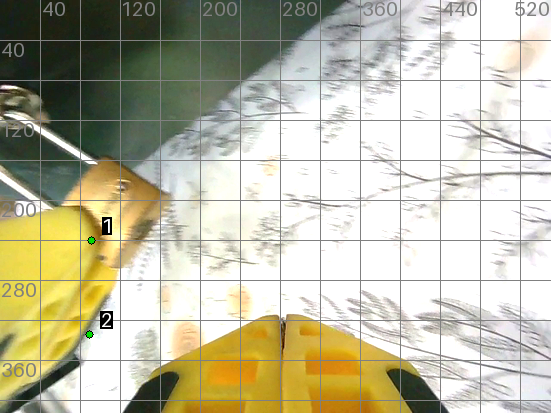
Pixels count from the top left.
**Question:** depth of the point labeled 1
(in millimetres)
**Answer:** 103

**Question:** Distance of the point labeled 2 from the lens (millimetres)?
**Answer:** 306

